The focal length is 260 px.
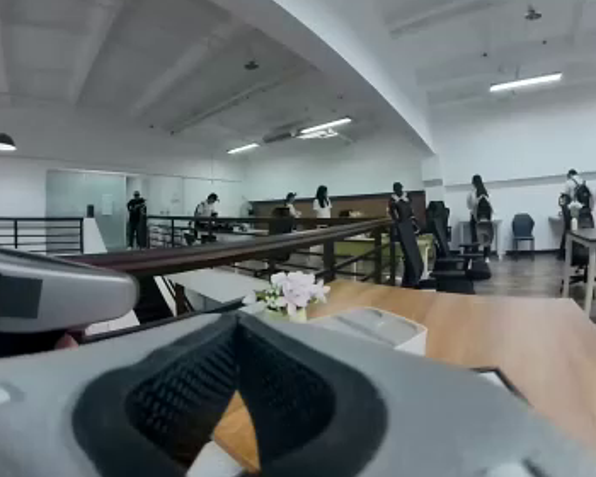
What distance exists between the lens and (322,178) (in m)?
6.118

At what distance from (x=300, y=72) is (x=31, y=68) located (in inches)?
181.14

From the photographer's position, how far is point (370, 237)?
2.734 metres

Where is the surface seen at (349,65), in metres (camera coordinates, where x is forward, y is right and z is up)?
(1.724, 0.457, 1.280)

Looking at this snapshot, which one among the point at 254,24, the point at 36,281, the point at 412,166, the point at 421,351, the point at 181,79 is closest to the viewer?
the point at 36,281

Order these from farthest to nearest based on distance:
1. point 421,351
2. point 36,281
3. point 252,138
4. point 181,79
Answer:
point 252,138
point 181,79
point 421,351
point 36,281

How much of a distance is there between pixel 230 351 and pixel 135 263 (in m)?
0.668

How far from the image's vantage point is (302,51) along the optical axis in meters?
1.499

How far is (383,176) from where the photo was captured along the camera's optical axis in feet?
18.517

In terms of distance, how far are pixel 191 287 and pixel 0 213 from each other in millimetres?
4333

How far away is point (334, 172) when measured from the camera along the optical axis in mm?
6073

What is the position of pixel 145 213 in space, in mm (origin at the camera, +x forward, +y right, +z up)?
(5124, -3407, 472)

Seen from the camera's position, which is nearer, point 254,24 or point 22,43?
point 254,24

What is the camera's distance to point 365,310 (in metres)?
0.698

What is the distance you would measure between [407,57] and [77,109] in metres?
6.654

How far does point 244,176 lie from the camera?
596.0 centimetres

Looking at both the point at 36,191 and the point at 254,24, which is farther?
the point at 36,191

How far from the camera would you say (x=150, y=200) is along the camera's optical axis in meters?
5.220

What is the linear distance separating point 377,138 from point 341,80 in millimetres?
4059

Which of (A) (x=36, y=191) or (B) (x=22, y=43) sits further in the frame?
(A) (x=36, y=191)

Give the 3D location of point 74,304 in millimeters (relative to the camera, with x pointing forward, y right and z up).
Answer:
(88, -96, -34)

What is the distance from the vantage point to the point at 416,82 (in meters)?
4.065

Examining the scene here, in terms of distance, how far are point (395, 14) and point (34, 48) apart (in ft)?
16.842
